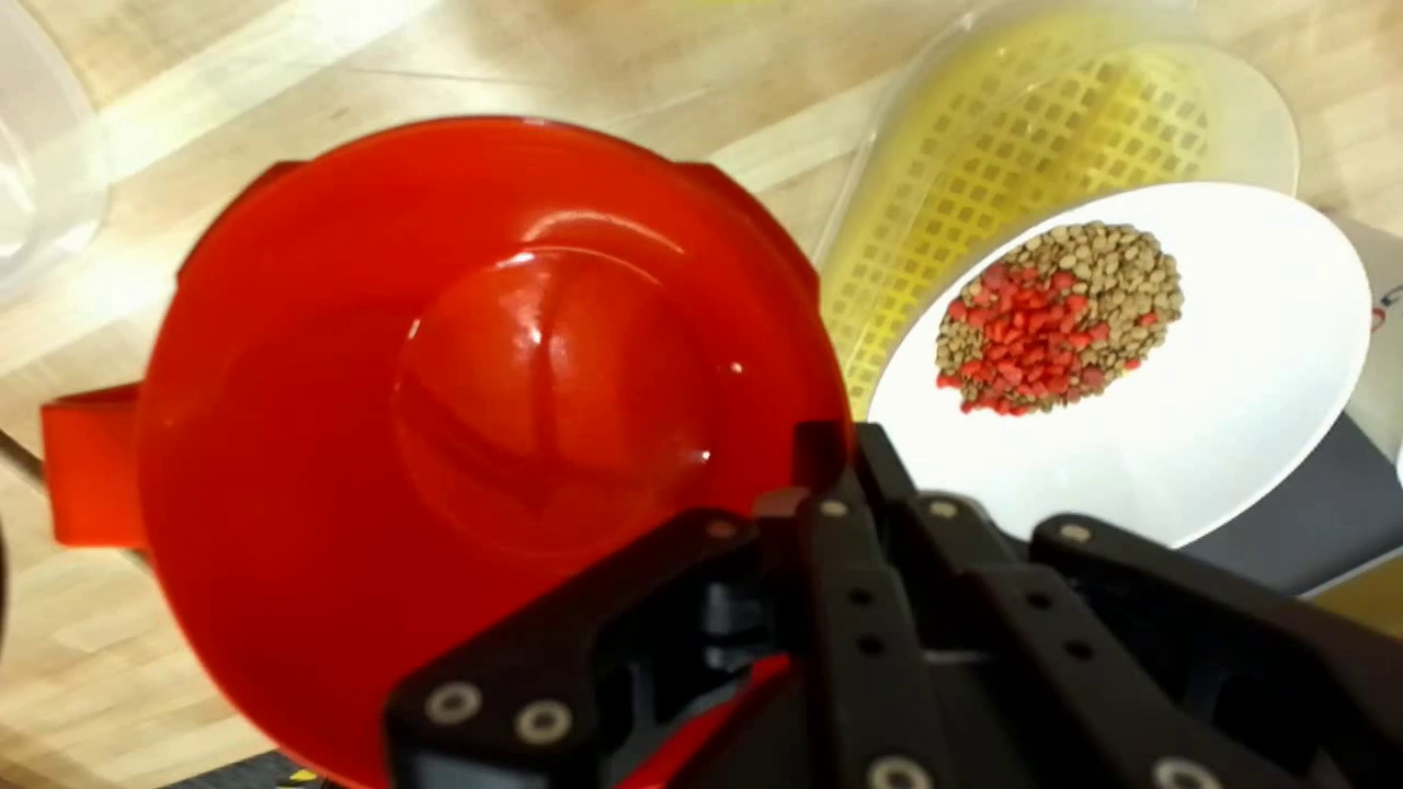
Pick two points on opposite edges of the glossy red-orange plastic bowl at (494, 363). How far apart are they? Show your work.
Real size ≈ 13.9 cm
Edges: (167, 597), (726, 180)
Size in the image = √((726 - 167)² + (597 - 180)²) = 697 px
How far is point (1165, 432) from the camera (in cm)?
34.4
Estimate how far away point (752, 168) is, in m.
0.38
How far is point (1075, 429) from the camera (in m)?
0.36
